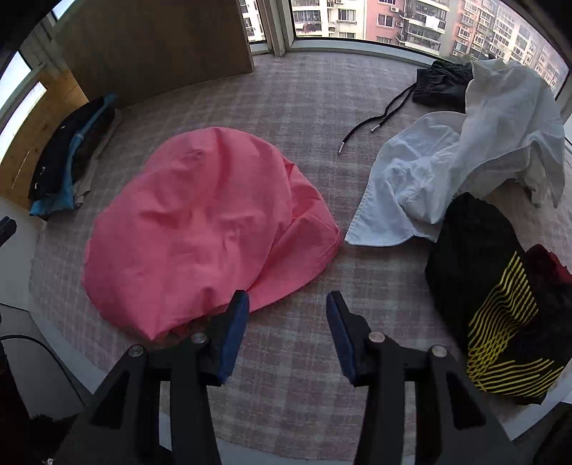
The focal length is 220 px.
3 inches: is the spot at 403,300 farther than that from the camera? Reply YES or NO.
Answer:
YES
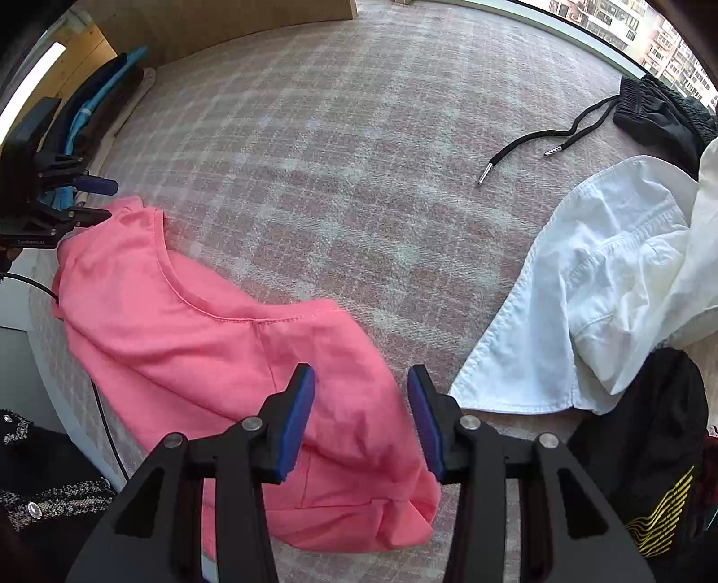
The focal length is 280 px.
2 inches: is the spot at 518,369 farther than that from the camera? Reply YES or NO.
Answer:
YES
